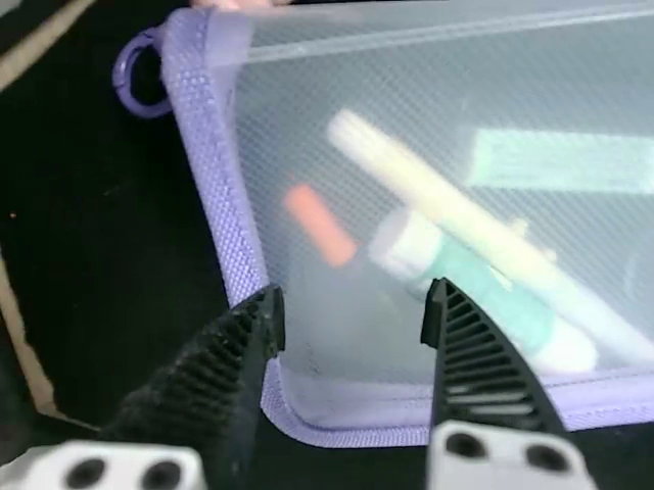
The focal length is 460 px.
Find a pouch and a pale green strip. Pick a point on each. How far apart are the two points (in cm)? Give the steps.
Pouch: pixel (307, 133), depth ~ 13.5 cm
Pale green strip: pixel (562, 160), depth ~ 14.3 cm
Gap across the image ~ 7.8 cm
Depth gap = 14.3 - 13.5 = 0.8 cm
Distance = sqrt(gap across the image**2 + depth gap**2) = sqrt(7.8**2 + 0.8**2) = 7.8 cm
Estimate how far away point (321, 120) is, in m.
0.134
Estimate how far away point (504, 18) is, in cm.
12.8
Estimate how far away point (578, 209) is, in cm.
14.9
